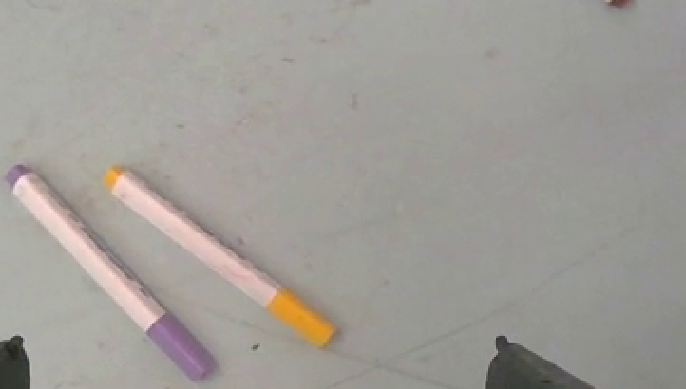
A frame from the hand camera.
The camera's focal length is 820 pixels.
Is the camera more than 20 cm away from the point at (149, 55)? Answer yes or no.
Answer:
Yes
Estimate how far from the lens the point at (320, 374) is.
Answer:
36.1 cm
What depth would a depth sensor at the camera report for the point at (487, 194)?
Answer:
40.5 cm
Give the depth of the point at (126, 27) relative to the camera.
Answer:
38.8 cm
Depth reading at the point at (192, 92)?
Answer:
38.6 cm
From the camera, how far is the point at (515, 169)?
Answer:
41.2 cm
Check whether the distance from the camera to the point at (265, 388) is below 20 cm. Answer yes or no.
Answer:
No
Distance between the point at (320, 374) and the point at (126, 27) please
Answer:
18.6 cm
